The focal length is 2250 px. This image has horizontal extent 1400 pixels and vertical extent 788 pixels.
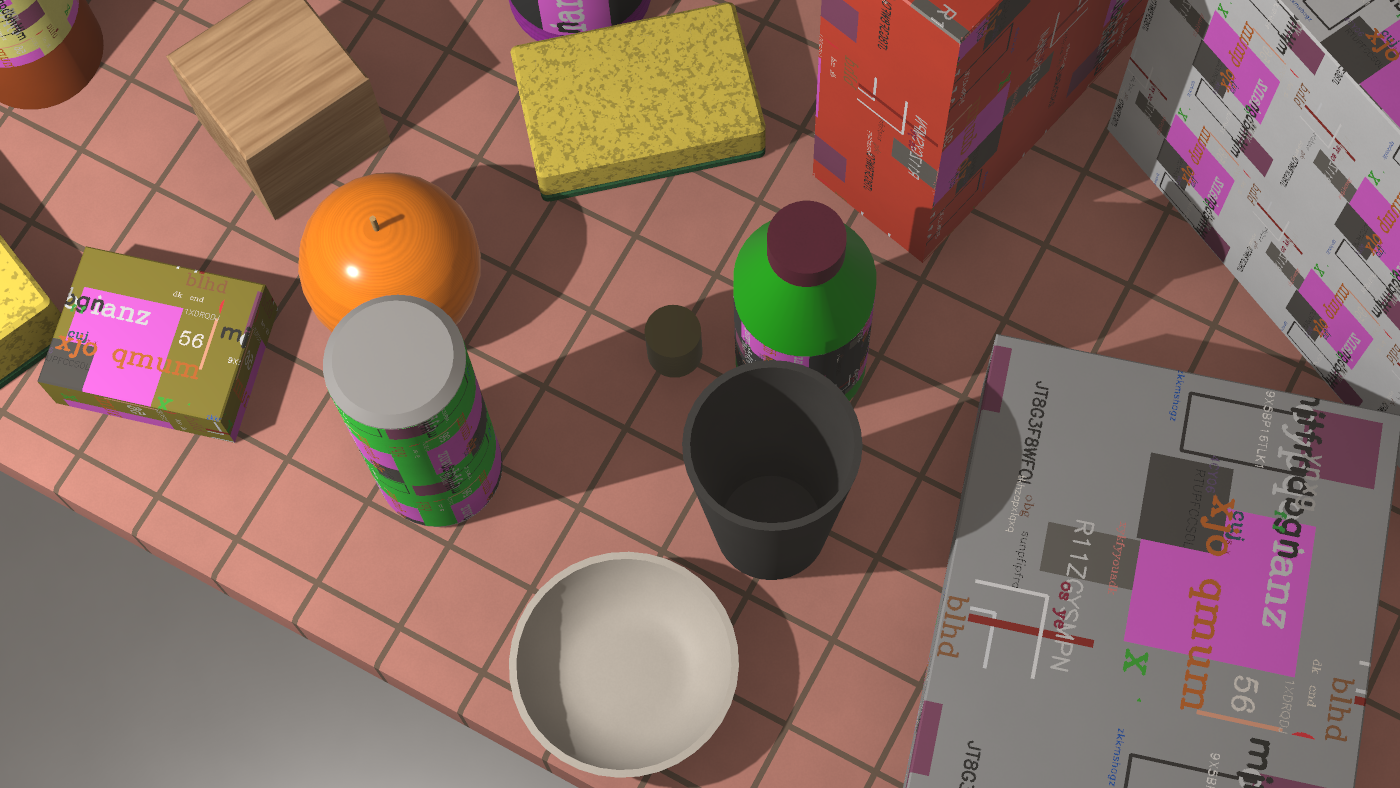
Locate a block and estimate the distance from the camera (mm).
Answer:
(281, 99), 945 mm

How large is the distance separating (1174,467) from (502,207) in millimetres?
316

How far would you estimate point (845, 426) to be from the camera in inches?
33.59

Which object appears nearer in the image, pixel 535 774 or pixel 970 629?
pixel 970 629

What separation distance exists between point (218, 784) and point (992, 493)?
1.039 m

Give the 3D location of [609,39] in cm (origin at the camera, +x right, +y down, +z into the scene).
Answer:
(-4.0, -15.6, 99.0)

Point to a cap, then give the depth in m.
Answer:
(673, 341), 0.944 m

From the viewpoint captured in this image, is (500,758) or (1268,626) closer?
(1268,626)

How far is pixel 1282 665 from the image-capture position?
33.69 inches

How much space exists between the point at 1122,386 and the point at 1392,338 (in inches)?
4.16

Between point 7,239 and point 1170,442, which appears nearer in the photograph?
point 1170,442

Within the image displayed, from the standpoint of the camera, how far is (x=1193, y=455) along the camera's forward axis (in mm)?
885

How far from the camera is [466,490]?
911 mm

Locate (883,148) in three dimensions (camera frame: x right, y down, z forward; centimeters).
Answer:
(7.5, -10.0, 91.5)

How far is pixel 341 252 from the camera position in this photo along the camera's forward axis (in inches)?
36.03

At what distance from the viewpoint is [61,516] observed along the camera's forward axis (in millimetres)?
1837

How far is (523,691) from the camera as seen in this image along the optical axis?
899mm

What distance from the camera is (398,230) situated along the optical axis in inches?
36.05

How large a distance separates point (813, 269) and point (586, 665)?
0.647 ft
